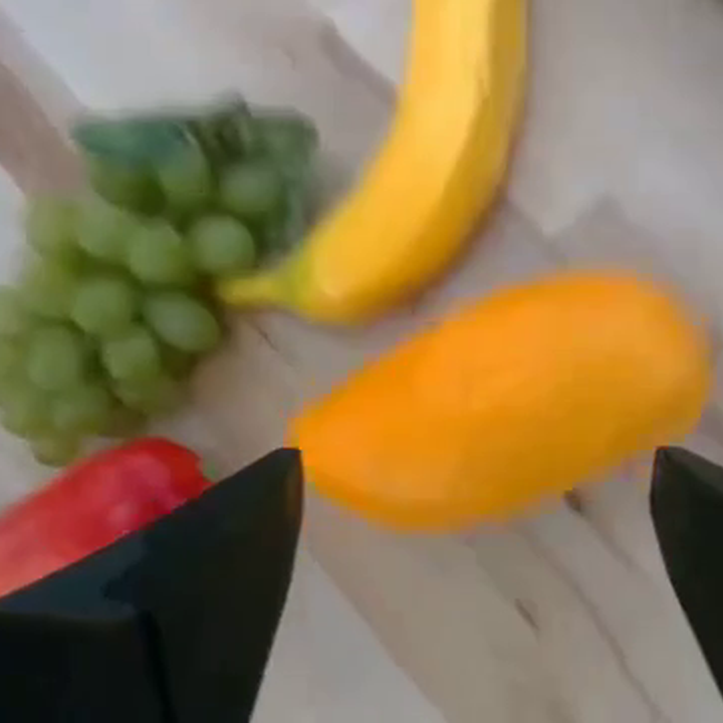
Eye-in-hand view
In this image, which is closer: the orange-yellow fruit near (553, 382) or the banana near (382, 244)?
the orange-yellow fruit
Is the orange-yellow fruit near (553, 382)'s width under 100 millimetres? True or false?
true
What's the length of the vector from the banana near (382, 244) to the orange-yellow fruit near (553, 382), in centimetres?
7.0 centimetres
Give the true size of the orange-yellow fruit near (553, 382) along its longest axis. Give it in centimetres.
I'd put the orange-yellow fruit near (553, 382) at 10.5 centimetres.
